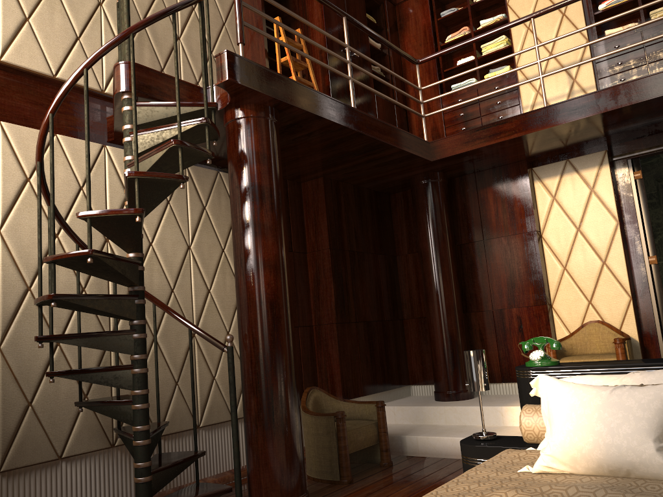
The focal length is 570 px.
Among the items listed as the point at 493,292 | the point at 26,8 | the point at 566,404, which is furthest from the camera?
the point at 493,292

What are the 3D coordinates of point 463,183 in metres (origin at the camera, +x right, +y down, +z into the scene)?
(1.19, -0.58, 5.15)

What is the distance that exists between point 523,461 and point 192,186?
9.16 ft

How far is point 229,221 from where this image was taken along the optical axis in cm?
419

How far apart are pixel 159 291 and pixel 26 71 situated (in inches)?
57.5

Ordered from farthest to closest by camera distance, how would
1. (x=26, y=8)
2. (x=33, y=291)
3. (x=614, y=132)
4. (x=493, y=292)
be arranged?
(x=493, y=292)
(x=614, y=132)
(x=26, y=8)
(x=33, y=291)

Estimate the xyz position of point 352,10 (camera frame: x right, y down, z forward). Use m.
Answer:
(0.20, -2.17, 5.25)

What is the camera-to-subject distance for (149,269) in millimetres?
3582

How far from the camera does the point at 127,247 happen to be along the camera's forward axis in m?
2.80

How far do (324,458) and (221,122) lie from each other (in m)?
2.14

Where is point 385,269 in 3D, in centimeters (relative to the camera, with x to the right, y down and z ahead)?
(50, 19, 533)

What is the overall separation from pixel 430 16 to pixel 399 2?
43 centimetres

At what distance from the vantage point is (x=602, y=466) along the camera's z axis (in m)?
1.71

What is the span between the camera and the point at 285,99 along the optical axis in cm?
325

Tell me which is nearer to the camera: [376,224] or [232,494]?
[232,494]

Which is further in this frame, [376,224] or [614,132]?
[376,224]

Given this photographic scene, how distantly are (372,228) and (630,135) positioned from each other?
2205 millimetres

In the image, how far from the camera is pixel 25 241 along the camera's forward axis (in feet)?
9.87

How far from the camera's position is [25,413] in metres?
2.88

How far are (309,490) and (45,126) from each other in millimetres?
2433

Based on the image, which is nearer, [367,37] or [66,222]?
[66,222]

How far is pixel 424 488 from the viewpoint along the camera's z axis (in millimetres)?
3214

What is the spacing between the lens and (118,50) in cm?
365
